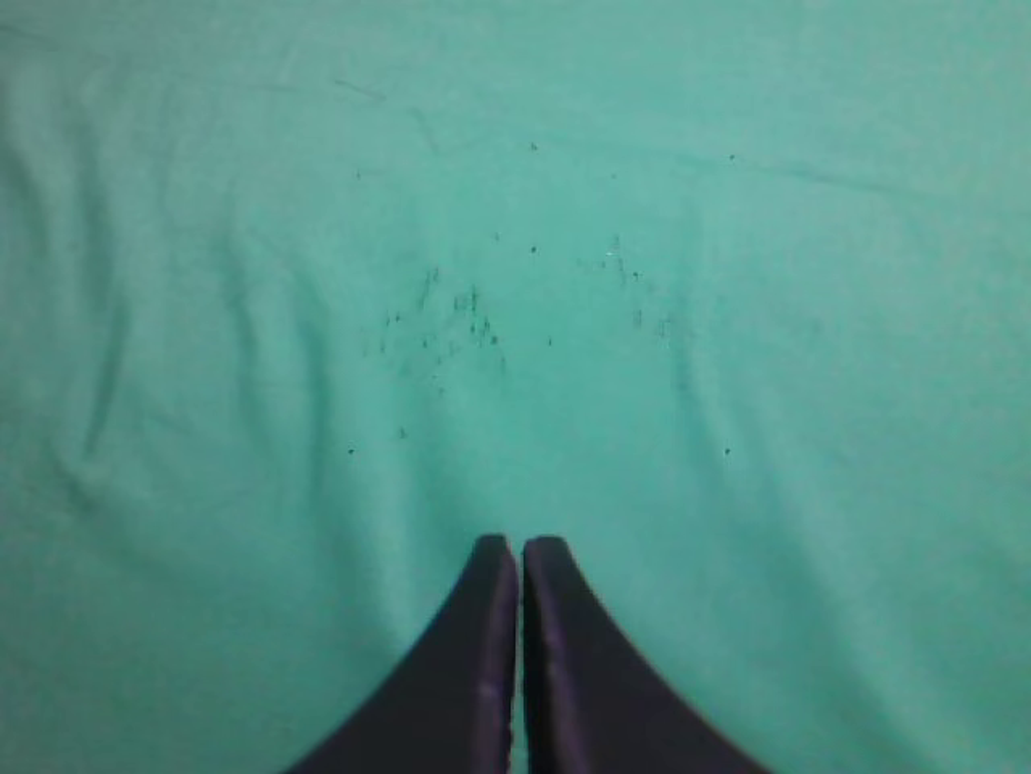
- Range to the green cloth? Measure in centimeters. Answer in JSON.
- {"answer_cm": 33.2}
